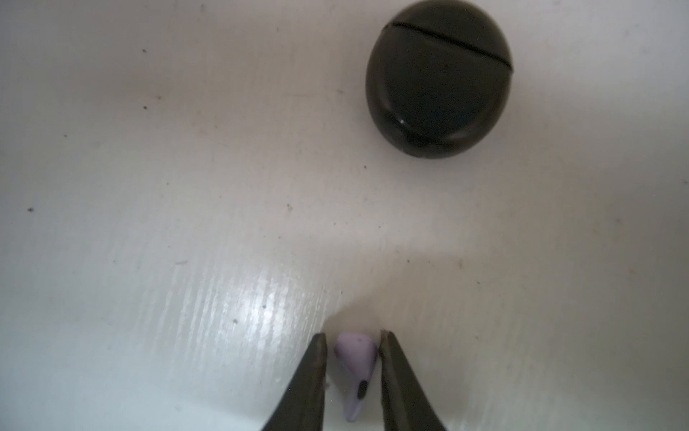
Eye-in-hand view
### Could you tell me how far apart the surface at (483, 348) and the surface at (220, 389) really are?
0.107 meters

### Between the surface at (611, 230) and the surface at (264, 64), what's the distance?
0.151 meters

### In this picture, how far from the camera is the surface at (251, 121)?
0.096 meters

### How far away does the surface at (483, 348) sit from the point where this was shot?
0.098 meters

